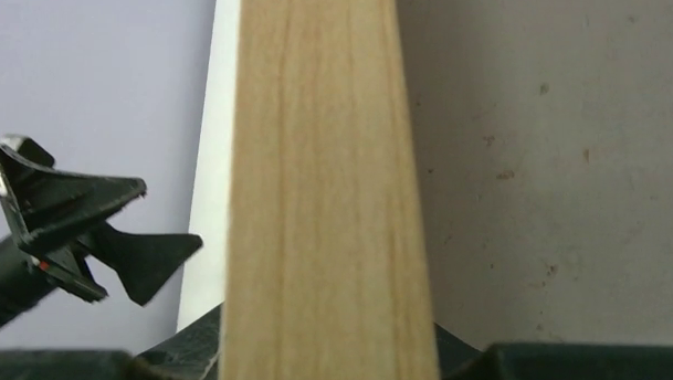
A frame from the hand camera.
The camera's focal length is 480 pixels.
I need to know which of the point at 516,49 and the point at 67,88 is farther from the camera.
The point at 67,88
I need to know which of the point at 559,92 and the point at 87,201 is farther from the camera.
The point at 87,201
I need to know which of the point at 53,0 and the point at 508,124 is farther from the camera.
The point at 53,0
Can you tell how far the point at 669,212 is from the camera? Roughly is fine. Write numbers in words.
Seventeen centimetres
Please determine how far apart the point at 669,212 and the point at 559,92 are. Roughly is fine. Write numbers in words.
Seven centimetres
